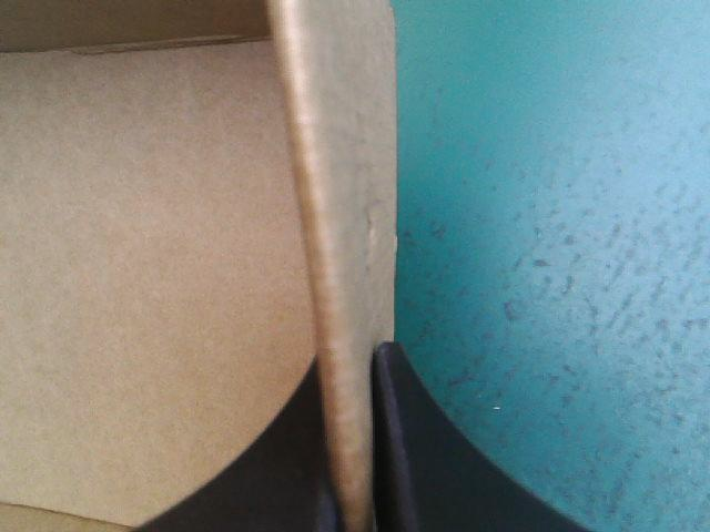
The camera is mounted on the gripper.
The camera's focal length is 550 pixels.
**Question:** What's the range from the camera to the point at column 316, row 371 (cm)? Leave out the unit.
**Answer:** 10.1

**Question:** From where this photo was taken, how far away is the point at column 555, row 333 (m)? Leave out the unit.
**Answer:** 0.230

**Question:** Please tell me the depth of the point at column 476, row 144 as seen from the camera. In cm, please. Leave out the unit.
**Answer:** 25.6

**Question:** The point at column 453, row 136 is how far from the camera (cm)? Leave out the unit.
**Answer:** 26.1

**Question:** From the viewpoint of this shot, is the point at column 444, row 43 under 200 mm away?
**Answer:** no

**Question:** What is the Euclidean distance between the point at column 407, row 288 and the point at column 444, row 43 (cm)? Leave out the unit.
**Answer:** 12.2

